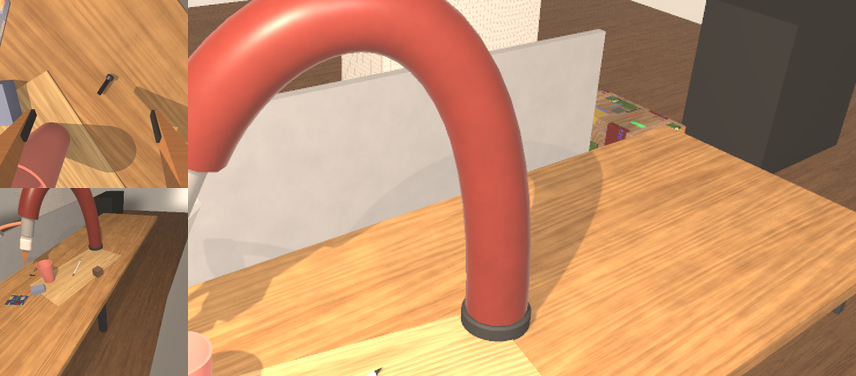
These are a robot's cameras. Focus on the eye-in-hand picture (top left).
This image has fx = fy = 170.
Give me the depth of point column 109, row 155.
About 25.2 centimeters.

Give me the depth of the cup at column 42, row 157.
About 17.7 centimeters.

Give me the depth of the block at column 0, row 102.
About 22.7 centimeters.

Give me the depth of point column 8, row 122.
About 23.4 centimeters.

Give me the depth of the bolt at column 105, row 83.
About 21.2 centimeters.

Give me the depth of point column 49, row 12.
About 20.4 centimeters.

